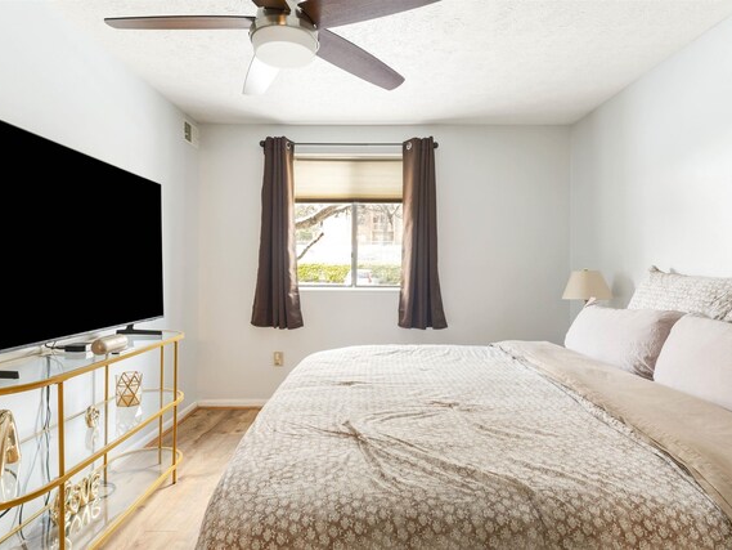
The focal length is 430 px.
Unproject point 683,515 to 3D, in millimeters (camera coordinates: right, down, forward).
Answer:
(679, 514, 905)

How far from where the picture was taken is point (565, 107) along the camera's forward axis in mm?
3339

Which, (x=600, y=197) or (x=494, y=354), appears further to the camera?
(x=600, y=197)

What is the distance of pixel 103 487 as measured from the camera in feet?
7.08

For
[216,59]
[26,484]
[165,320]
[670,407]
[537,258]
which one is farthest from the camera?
[537,258]

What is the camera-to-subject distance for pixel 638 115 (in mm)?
2831

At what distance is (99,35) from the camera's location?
234 cm

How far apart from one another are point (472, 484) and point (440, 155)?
10.5 ft

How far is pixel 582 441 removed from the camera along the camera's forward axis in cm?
121

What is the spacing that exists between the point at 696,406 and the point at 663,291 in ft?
3.42

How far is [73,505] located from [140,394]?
2.09 feet

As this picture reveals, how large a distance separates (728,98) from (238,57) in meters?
2.63

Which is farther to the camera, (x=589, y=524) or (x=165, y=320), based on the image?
(x=165, y=320)

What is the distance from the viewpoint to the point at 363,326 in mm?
3799

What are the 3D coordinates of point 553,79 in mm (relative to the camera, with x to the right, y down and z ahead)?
(1257, -1308, 2847)

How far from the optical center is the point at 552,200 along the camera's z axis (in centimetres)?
378

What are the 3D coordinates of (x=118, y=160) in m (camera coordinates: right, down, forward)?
(-1.49, -0.69, 2.61)

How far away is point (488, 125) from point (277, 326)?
253cm

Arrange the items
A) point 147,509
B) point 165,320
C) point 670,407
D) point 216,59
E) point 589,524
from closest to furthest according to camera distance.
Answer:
point 589,524, point 670,407, point 147,509, point 216,59, point 165,320

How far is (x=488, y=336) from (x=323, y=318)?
1.47 meters

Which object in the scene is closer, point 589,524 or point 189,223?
point 589,524

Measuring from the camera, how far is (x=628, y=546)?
884mm

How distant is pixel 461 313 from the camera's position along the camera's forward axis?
12.4 ft
